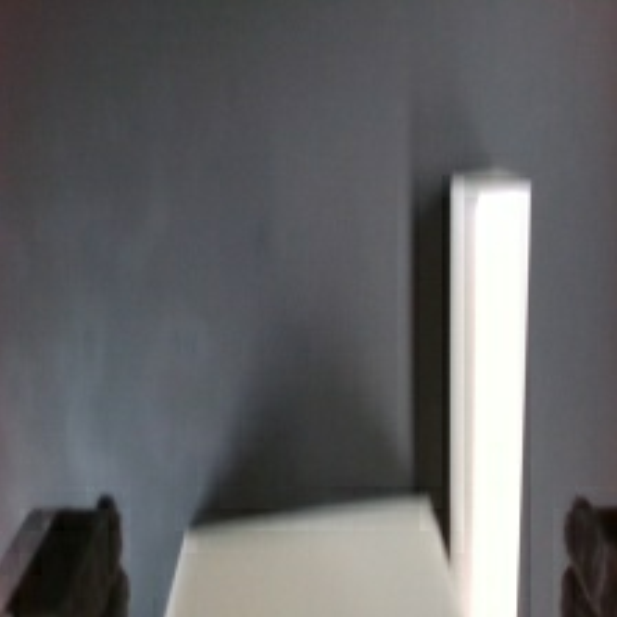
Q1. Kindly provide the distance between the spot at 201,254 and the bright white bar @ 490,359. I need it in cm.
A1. 16.1

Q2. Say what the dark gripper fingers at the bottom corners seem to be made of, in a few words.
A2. Possibly dark plastic or rubber.

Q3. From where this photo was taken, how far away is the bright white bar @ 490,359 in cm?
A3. 22.1

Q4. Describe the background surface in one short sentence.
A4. It is a plain, smooth, dark grey surface with soft shadows on it.

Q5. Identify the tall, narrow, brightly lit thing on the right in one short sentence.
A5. It looks like a straight white bar or block, but its exact identity is unclear.

